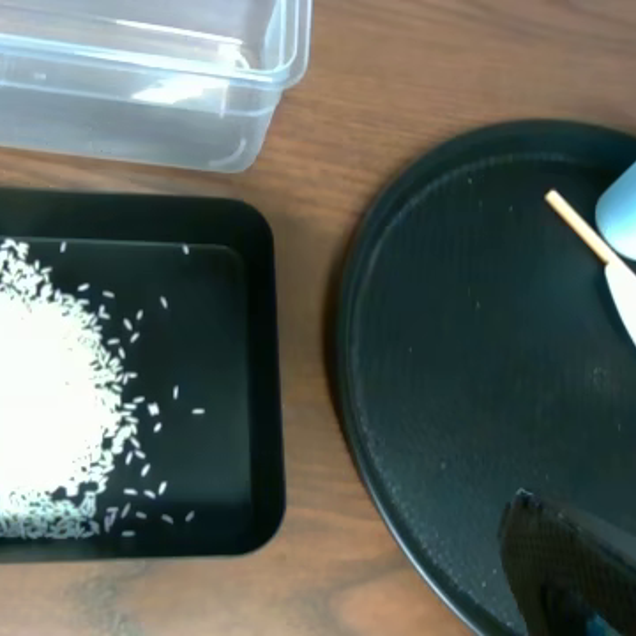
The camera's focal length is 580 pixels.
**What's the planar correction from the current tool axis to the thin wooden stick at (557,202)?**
The sideways and vertical offset from the gripper's axis to the thin wooden stick at (557,202) is 22.3cm to the right and 2.9cm down.

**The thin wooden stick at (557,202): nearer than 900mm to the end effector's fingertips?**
Yes

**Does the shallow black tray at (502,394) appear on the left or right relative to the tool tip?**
It's right for the shallow black tray at (502,394).

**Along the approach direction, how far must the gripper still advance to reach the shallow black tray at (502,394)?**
Around 21.8cm to go.

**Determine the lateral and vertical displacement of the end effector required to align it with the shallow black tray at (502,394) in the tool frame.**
The gripper should go 16.2cm to the right and 12.0cm down.

